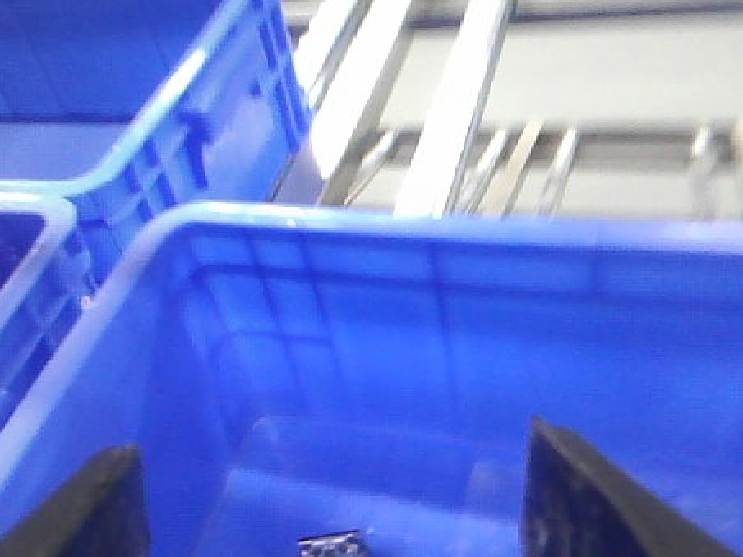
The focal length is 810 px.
1. Determine how far the end effector tips are from the blue bin located at column 316, row 372. Use mm. Answer in JSON.
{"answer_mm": 342}
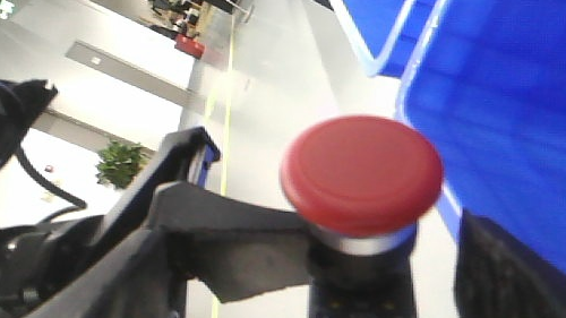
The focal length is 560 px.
2. Determine how far the end effector tips are from the red button. Use mm. Answer in JSON.
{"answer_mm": 24}
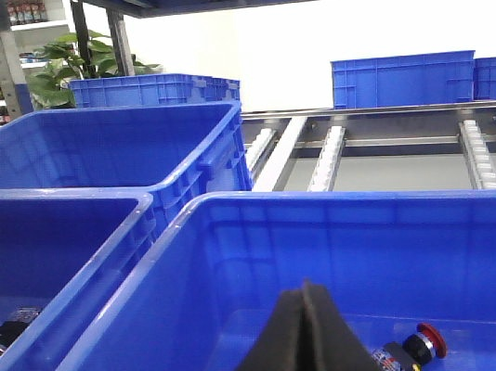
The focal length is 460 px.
3. Determine how far the end effector tips are from the blue bin located at column 494, row 267. Use mm. Answer in JSON.
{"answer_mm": 401}
